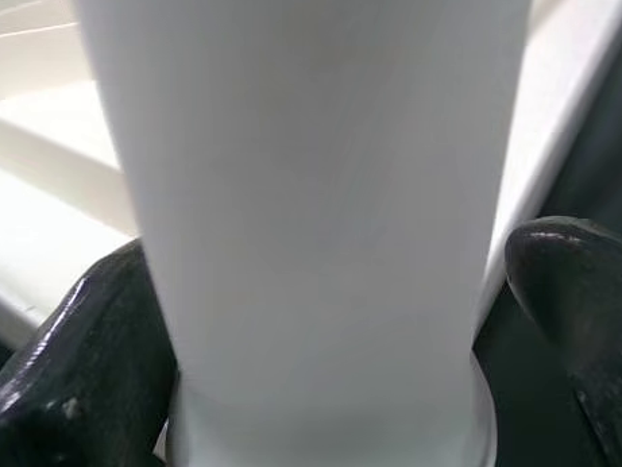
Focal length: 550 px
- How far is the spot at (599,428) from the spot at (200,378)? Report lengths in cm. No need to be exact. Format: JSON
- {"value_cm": 5}
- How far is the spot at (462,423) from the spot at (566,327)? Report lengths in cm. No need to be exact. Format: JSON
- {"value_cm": 2}
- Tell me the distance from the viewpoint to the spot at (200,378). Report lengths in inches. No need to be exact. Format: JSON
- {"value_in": 3}
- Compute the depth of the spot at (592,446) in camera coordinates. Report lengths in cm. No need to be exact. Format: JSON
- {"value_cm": 7}
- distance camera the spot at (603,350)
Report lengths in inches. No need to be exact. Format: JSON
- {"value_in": 3}
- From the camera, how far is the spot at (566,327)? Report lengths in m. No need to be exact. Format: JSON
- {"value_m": 0.08}
